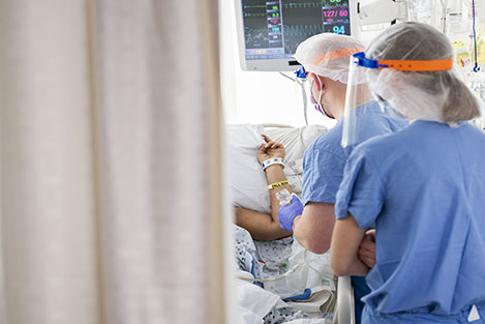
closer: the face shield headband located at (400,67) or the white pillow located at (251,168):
face shield headband
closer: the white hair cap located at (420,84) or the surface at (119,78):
surface at (119,78)
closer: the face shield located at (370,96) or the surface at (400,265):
surface at (400,265)
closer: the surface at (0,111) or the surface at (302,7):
surface at (0,111)
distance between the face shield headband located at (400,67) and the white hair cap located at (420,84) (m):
0.06
